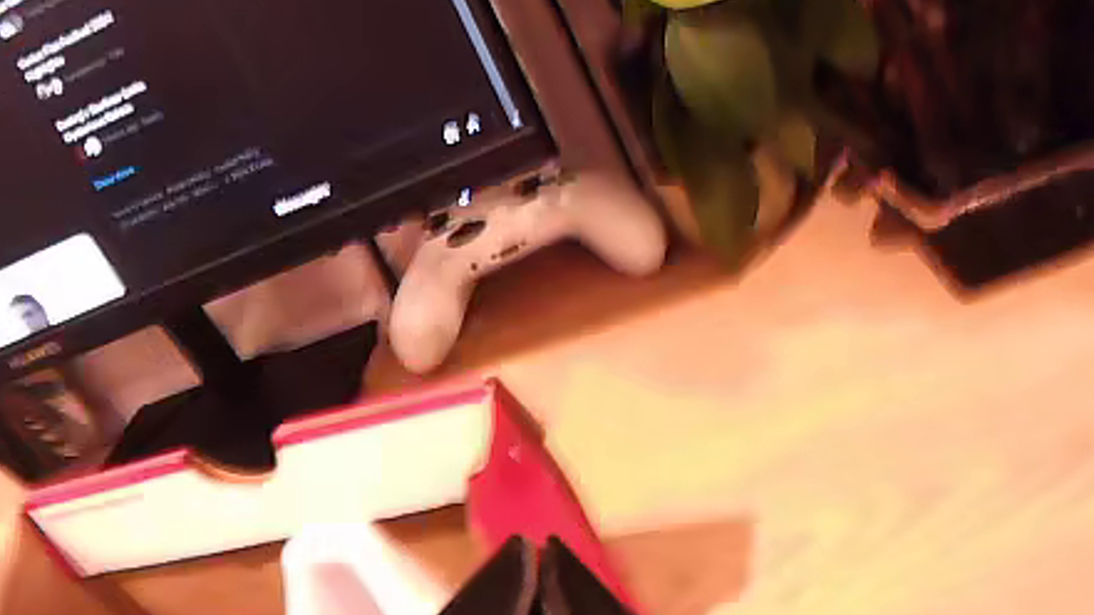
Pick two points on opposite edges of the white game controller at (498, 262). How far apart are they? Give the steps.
Actual size ≈ 14.5 cm
Edges: (393, 309), (643, 199)
Size in the image = sqrt((643 - 393)^2 + (309 - 199)^2) = 273 px
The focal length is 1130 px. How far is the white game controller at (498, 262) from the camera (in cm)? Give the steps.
Depth = focal length * actual size / size in the image = 1130 * 14.5 / 273 = 60.0 cm
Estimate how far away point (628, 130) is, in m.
0.579
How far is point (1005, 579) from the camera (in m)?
0.328
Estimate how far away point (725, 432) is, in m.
0.444
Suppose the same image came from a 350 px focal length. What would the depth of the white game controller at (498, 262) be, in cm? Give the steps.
Depth = focal length * actual size / size in the image = 350 * 14.5 / 273 = 18.6 cm
